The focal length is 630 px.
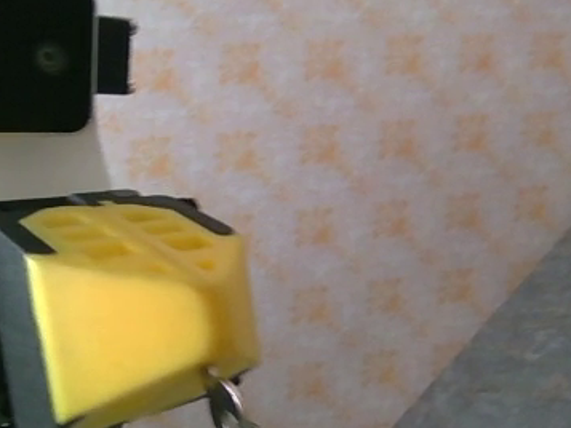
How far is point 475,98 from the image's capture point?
758mm

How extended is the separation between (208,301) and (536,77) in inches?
29.50

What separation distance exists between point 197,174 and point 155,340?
598 mm

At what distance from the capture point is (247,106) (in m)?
0.715

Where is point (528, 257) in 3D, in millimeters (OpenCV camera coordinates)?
(314, 56, 785)

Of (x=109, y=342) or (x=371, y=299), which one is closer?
(x=109, y=342)

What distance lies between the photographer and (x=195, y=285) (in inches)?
4.78

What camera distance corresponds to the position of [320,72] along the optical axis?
726 millimetres

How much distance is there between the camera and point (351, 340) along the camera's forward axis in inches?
29.66

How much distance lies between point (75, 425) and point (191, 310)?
0.035m

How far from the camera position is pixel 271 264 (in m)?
0.731

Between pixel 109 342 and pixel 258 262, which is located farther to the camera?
pixel 258 262

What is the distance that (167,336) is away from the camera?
4.75 inches

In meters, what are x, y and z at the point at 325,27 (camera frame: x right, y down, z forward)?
(0.046, -0.208, 0.723)

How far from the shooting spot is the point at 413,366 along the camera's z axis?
76.9 centimetres

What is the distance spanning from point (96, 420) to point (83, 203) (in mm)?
65

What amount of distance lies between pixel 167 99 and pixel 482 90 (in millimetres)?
371

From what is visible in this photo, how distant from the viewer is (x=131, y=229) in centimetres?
15.2

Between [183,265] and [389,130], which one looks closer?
[183,265]

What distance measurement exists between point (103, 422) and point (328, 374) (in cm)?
64.9

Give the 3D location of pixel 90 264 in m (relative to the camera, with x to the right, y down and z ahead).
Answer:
(-0.039, 0.010, 0.127)
